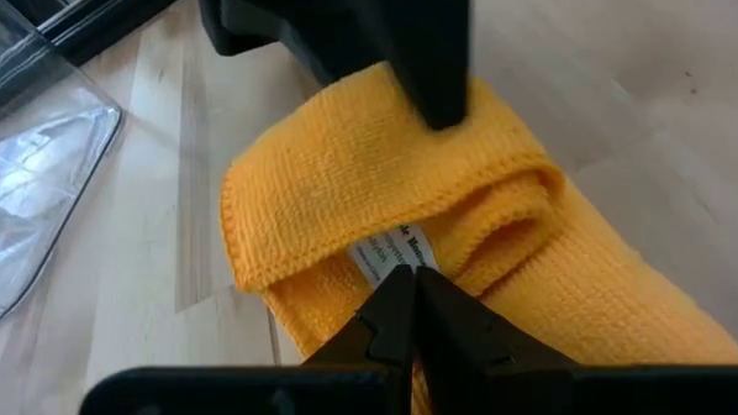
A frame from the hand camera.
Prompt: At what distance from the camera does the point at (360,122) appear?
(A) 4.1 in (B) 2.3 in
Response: A

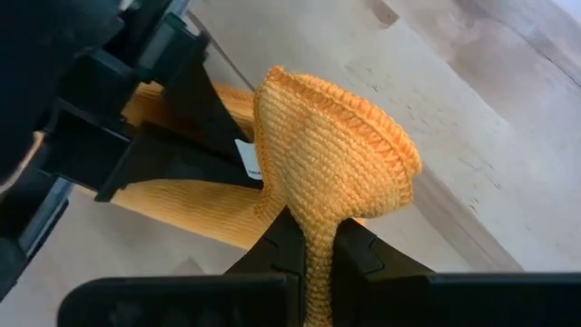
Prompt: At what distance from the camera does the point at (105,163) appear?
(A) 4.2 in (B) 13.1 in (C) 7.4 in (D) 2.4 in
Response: A

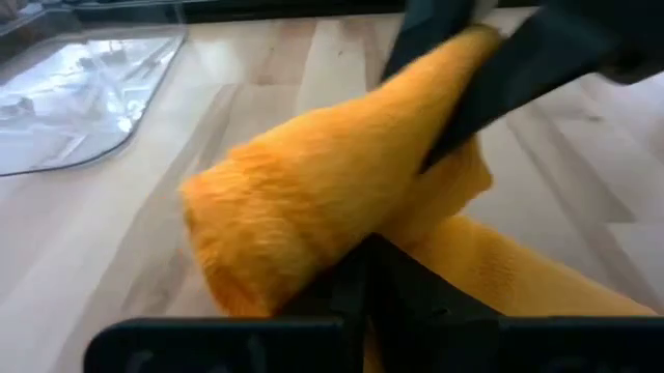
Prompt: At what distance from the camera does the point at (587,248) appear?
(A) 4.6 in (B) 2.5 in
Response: A

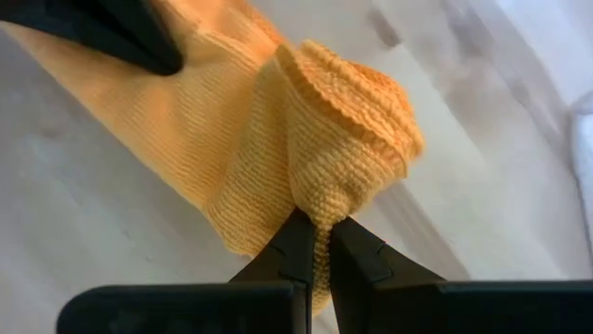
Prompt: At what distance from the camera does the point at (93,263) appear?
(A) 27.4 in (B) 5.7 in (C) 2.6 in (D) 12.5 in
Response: B

